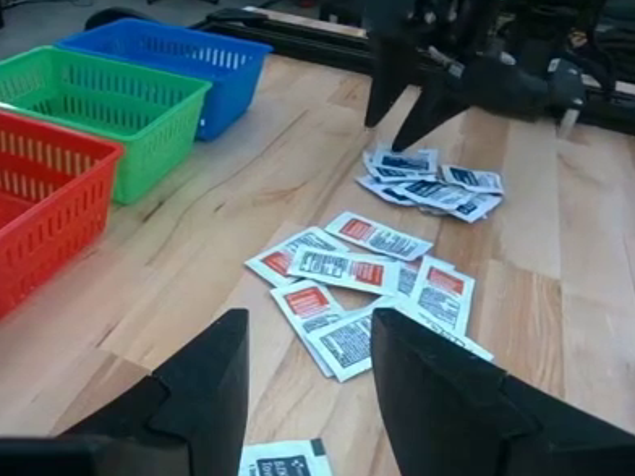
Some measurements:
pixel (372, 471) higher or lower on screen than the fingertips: Lower.
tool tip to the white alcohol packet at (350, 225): 247 mm.
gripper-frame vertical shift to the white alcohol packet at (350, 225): Down 53 mm.
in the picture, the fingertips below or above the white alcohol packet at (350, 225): Below.
